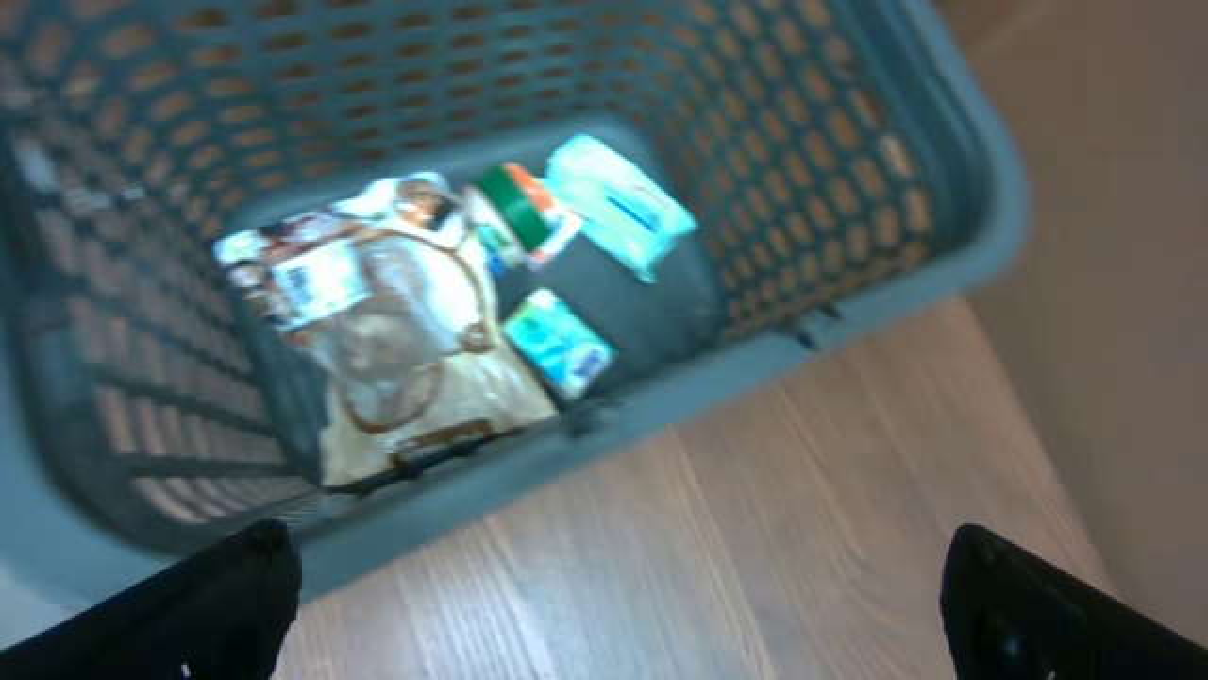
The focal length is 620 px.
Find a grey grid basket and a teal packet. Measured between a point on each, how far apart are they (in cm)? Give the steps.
Grey grid basket: at (208, 114), depth ≈ 35.6 cm
Teal packet: at (601, 186), depth ≈ 50.5 cm
Offset in the image plane ≈ 22.9 cm
Depth offset = 50.5 - 35.6 = 14.9 cm
Straight-line distance = sqrt(offset in the image plane^2 + depth offset^2) = sqrt(22.9^2 + 14.9^2) = 27.3 cm
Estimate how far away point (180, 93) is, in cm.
33.4
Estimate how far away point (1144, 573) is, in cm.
58.8
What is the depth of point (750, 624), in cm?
49.0
